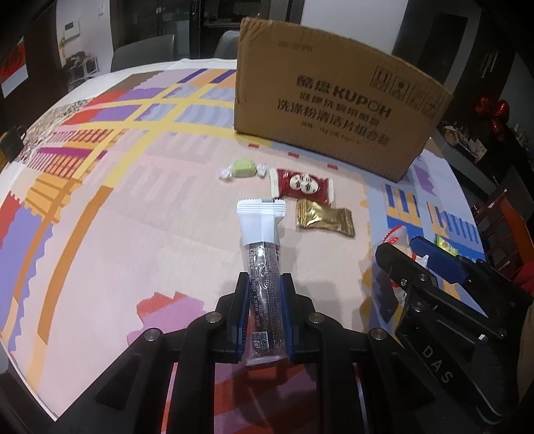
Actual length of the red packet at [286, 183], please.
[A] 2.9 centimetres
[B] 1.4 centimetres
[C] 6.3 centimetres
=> C
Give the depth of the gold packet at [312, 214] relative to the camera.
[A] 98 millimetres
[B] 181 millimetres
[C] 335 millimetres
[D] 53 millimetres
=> B
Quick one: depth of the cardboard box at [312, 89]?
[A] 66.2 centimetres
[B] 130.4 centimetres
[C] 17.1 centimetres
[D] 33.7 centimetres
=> C
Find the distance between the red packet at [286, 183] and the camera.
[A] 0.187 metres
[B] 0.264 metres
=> A
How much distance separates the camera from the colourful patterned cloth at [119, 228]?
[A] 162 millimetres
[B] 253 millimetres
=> A
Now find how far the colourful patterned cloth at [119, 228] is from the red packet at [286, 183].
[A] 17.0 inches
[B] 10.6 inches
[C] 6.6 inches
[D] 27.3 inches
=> C
